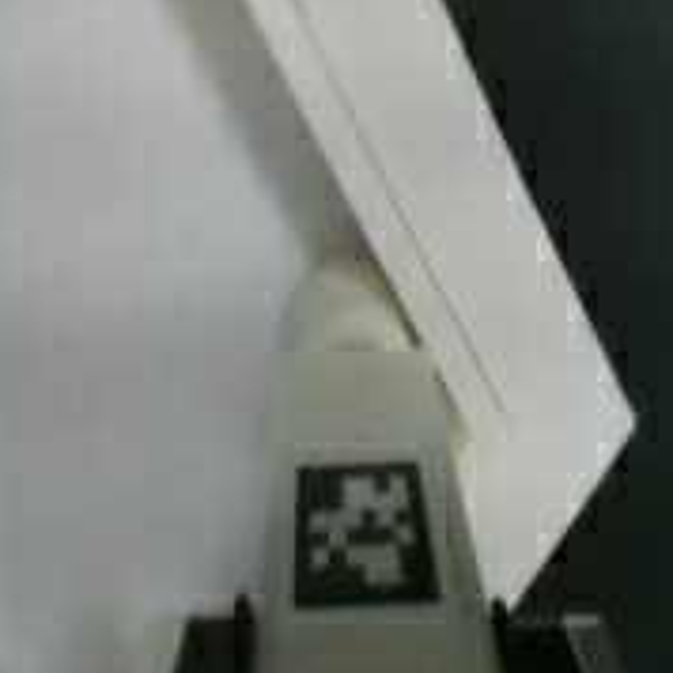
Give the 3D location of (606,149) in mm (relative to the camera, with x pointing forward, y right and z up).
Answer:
(152, 68, 27)

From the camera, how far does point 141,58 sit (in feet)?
0.45

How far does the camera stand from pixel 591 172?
153 mm

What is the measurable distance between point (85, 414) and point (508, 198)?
10.8 centimetres

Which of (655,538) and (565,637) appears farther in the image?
(655,538)

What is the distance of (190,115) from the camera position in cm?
14.1

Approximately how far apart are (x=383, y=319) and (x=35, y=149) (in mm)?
85

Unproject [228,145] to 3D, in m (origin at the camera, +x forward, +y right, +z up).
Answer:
(0.143, -0.026, 0.026)

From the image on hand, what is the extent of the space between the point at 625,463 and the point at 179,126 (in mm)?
131

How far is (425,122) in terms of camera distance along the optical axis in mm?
118

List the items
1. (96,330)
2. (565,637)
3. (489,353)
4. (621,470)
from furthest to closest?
(621,470) > (96,330) > (489,353) > (565,637)

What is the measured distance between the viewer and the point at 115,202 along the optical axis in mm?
144

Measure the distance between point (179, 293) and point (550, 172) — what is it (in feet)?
0.31

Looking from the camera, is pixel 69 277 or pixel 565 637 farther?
pixel 69 277

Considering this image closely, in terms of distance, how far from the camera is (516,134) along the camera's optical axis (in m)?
0.15

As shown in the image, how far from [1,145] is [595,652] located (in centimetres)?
13.6

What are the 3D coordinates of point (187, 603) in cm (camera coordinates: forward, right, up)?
(16.6, -4.2, -4.2)

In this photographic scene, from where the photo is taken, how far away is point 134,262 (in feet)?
0.48

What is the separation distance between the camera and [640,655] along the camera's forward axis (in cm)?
18.3

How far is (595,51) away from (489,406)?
0.192 feet

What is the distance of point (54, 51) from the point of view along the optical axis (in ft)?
0.45

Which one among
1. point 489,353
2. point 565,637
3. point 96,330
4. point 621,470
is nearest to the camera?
point 565,637

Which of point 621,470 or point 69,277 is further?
point 621,470
